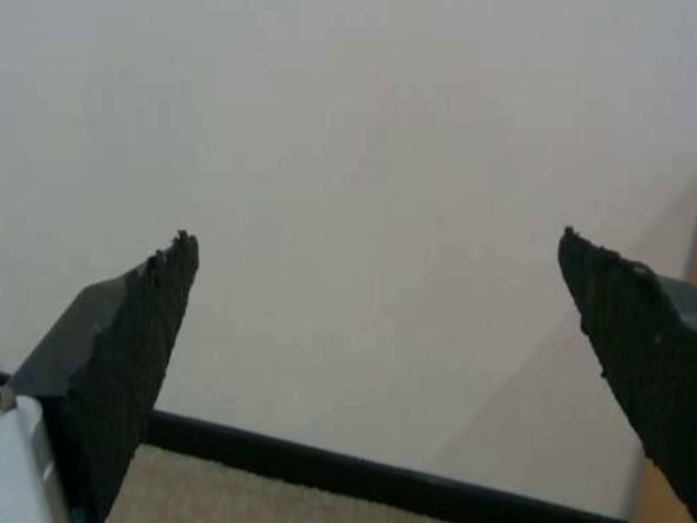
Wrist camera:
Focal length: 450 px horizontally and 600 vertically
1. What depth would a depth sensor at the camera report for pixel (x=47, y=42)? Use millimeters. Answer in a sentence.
It's roughly 566 millimetres from the lens.
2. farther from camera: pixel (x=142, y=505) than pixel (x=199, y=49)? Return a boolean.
true
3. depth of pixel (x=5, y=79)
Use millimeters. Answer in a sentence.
The camera is 592 millimetres from pixel (x=5, y=79).
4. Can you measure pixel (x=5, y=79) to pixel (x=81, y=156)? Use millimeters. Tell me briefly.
125 millimetres
